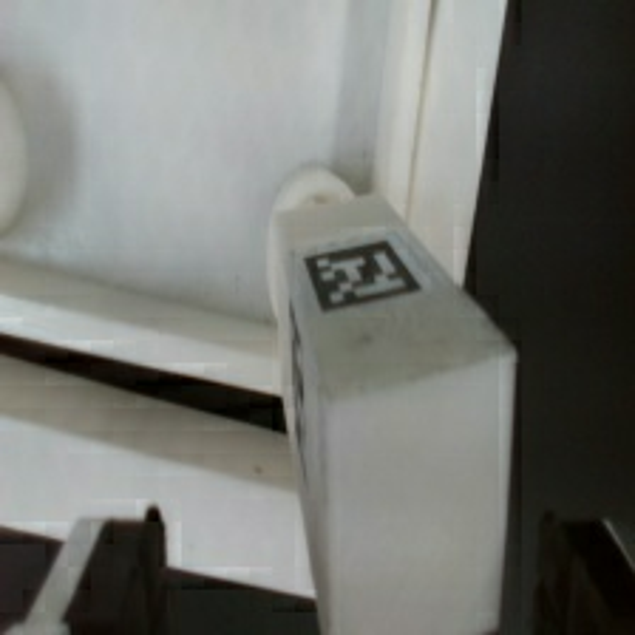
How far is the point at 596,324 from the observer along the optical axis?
187 mm

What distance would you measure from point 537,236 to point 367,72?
7.8cm

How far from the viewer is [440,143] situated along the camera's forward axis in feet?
0.46

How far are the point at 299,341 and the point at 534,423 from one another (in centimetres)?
13.8

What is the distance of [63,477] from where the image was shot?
0.14 m

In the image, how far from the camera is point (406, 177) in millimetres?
140

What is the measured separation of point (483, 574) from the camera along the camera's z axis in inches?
3.07

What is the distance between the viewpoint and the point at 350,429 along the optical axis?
6.9 cm

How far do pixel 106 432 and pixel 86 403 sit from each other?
0.01m

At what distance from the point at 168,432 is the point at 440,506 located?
108 mm

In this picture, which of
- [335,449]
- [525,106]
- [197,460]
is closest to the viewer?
[335,449]

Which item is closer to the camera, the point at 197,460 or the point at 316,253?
the point at 316,253

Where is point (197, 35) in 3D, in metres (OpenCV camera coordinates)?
(-0.043, -0.053, 0.154)

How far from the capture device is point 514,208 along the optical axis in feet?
0.58

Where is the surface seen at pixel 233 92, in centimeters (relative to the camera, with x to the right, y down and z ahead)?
(-3.1, -4.3, 15.7)

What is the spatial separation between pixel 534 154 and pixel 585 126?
0.071 feet

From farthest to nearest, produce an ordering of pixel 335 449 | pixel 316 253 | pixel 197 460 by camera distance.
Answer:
pixel 197 460
pixel 316 253
pixel 335 449

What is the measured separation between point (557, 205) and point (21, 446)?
0.644 feet

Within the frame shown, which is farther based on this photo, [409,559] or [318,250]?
[318,250]

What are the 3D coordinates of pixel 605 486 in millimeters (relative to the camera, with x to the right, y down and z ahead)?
(124, 43, 196)

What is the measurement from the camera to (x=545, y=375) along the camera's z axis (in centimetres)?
18.6

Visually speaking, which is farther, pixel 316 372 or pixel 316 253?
pixel 316 253

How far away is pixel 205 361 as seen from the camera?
0.471 feet
